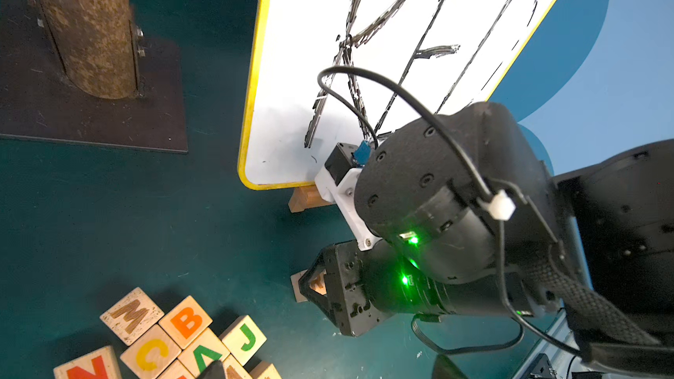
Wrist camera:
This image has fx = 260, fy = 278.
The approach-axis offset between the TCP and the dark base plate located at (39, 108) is 0.18 m.
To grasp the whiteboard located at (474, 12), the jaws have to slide right.
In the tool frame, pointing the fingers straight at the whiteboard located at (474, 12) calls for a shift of 0.14 m to the right and 0.14 m up.
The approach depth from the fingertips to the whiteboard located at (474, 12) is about 0.24 m.
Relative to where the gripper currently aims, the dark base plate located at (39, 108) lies 0.25 m to the left and 0.06 m up.
